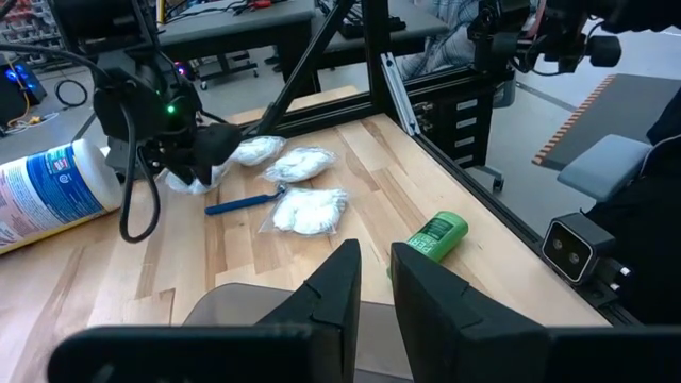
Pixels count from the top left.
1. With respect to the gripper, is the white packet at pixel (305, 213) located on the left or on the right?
From what I can see, left.
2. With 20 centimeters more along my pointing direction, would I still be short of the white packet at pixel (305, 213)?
yes
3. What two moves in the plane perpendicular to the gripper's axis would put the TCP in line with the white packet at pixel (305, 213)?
It's 5.6 centimeters left and 10.6 centimeters down.
